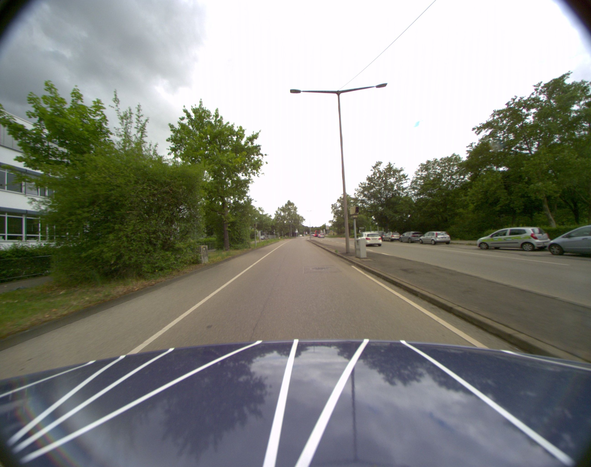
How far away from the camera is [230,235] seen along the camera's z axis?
19862 mm

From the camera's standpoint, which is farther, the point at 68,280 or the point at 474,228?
the point at 474,228

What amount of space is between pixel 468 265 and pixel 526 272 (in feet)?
6.48

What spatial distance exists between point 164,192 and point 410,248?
2066cm

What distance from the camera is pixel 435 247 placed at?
21005 mm

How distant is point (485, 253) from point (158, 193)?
19.7 metres

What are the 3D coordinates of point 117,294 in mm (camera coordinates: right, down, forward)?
(-5025, 1629, 5817)

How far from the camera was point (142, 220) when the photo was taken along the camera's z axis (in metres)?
6.51

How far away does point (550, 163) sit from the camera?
23.3 meters

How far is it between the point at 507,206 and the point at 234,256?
40.6 meters

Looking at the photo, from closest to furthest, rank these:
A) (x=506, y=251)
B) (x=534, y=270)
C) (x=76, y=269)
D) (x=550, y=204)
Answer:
(x=76, y=269)
(x=534, y=270)
(x=506, y=251)
(x=550, y=204)

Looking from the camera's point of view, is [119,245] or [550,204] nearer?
[119,245]

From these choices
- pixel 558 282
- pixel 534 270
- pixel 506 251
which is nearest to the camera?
pixel 558 282

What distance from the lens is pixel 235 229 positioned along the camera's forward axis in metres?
19.6

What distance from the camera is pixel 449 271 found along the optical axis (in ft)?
28.5

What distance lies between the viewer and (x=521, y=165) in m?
25.2

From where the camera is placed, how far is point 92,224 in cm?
544

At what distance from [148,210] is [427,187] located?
40.3 metres

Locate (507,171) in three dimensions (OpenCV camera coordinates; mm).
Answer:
(26766, -8095, 26293)

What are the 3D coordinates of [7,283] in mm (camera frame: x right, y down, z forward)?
(-12111, 2002, 8696)

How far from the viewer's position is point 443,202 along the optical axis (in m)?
33.0

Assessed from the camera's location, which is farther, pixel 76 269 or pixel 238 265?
pixel 238 265

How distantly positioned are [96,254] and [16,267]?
660 centimetres
